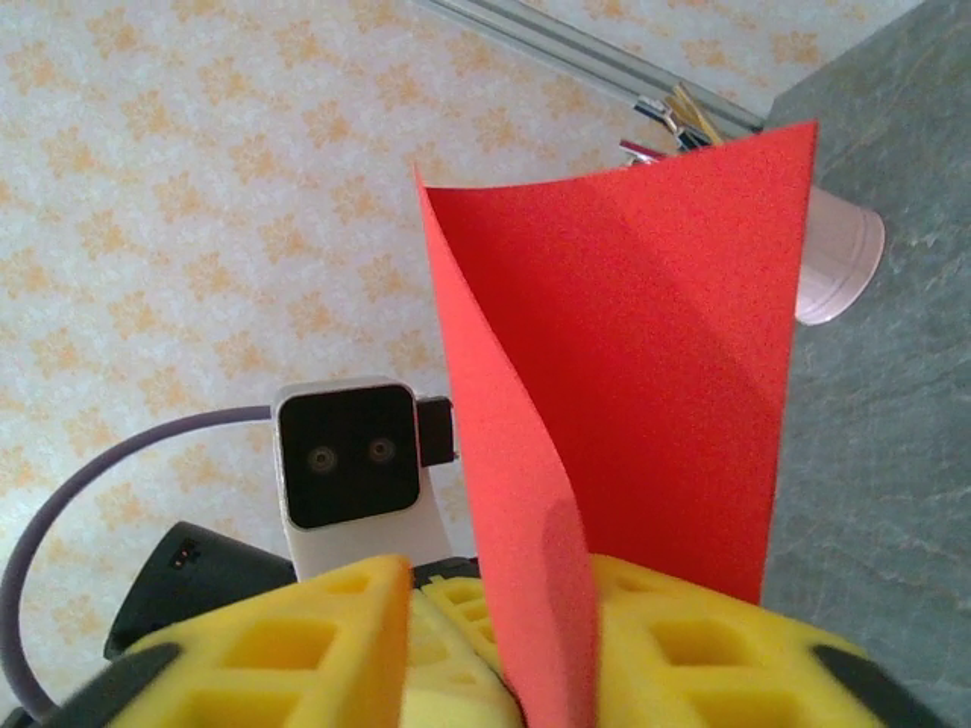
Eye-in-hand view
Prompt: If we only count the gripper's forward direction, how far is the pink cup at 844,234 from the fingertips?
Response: 0.329m

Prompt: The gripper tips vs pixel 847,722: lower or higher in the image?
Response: higher

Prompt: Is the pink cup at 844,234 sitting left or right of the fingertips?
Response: right

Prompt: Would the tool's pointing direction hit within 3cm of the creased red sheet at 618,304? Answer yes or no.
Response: no

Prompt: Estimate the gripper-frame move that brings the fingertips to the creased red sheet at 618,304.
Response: 0.021m right, 0.037m up, 0.024m forward

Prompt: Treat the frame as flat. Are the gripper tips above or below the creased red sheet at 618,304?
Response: below

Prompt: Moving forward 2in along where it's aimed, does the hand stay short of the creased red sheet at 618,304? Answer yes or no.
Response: no

